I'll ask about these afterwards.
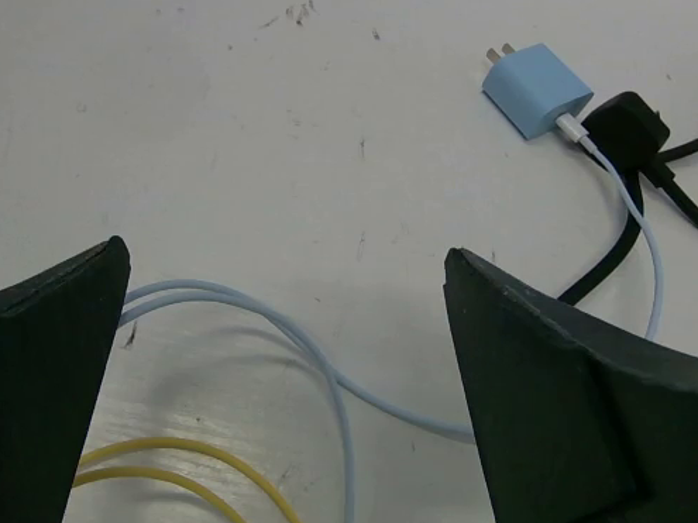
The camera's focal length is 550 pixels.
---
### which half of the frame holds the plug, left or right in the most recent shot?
right

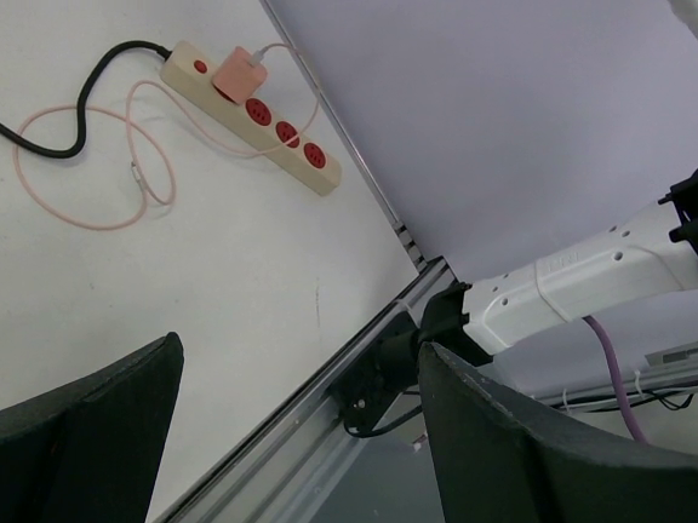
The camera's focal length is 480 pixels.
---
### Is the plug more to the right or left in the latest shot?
left

